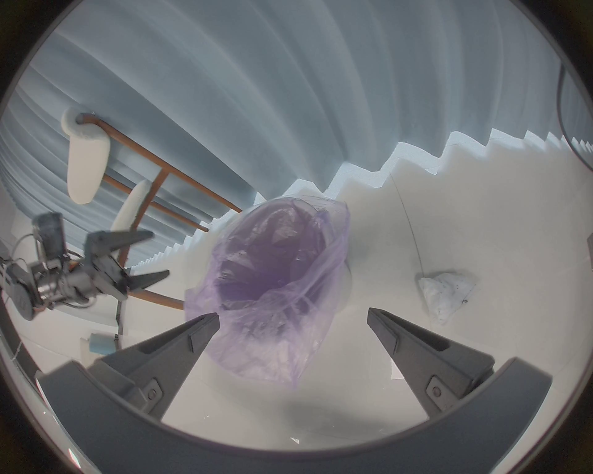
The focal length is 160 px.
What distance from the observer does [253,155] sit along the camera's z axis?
17.43 inches

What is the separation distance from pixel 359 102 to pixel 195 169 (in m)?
0.504

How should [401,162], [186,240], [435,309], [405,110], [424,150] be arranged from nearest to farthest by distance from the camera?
[435,309] → [405,110] → [424,150] → [401,162] → [186,240]

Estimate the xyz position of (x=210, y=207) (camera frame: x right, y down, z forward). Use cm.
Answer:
(-41.1, -14.0, 69.9)

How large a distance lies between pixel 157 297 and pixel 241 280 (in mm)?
276

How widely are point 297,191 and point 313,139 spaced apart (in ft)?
0.756

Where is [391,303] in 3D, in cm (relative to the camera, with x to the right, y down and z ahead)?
(21.9, 15.4, 32.0)

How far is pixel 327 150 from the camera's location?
1.384 feet

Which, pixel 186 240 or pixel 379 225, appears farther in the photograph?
pixel 186 240

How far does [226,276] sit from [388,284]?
35.4 centimetres

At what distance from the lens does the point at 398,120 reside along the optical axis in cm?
34.9

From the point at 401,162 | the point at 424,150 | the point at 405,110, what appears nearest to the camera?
the point at 405,110

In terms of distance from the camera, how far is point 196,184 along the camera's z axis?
0.480 m

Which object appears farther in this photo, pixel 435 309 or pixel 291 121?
pixel 291 121

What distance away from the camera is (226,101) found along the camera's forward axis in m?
0.306

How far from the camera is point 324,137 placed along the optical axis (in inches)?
15.38

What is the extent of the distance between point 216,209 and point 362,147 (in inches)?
26.28

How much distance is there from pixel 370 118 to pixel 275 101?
0.673ft

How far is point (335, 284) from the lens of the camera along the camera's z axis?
173 millimetres

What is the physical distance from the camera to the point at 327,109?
1.090 ft

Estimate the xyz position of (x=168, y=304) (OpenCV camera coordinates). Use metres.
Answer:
(-0.342, 0.181, 0.336)

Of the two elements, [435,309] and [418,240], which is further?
[418,240]

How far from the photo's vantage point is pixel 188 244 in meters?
0.902
